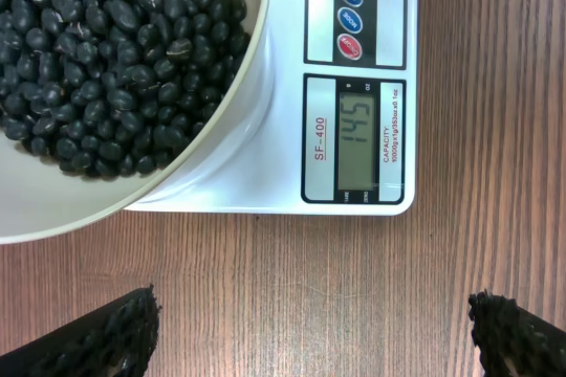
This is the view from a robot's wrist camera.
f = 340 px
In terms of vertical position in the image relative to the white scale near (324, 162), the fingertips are further down.
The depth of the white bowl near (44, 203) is 0.130m.
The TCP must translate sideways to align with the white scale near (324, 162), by 0.001m right.
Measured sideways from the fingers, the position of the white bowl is 0.107m left.
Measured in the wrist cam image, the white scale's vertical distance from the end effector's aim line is 0.006m up.
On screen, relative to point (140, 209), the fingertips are lower.
